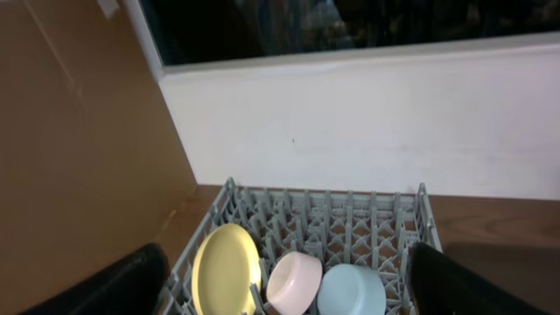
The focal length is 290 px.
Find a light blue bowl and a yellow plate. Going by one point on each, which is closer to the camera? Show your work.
Light blue bowl: pixel (351, 294), depth: about 44.4 cm
Yellow plate: pixel (226, 269), depth: about 51.7 cm
Compare the depths: 44.4 < 51.7
Closer: light blue bowl
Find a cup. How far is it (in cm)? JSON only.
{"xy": [294, 281], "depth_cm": 46.9}
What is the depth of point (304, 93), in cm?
67.9
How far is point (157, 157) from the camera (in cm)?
76.9
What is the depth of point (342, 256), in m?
0.613
